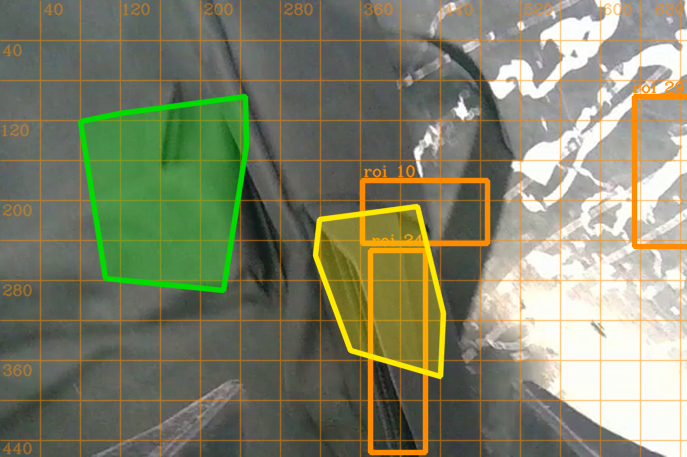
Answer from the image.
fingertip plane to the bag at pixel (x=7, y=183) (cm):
10.1
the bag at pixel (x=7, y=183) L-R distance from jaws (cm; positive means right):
-13.9
